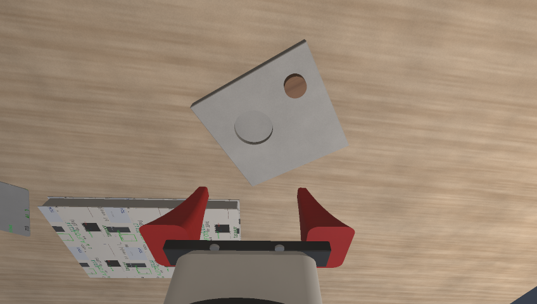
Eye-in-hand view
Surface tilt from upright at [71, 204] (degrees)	4
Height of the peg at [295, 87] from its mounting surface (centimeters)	0.7
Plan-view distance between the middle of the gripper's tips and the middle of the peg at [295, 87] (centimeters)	7.0
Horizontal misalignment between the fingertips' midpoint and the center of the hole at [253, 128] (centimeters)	2.6
